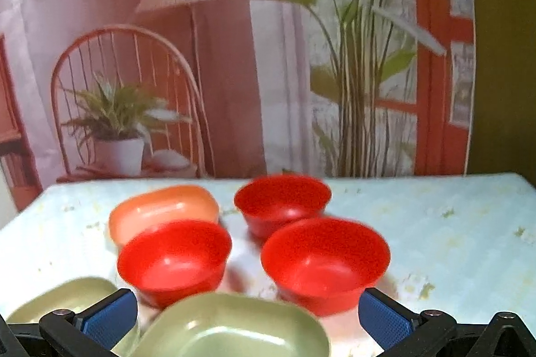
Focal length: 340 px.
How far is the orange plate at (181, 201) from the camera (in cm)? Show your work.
Actual size ≈ 15.1 cm
Opposite edges: (108, 226), (214, 198)
Size in the image = √((214 - 108)² + (226 - 198)²) = 110 px
Distance from the camera = focal length × actual size / size in the image = 340 × 15.1 / 110 = 46.7 cm
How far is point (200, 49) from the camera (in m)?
0.57
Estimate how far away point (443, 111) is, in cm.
50.7
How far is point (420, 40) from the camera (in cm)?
46.2
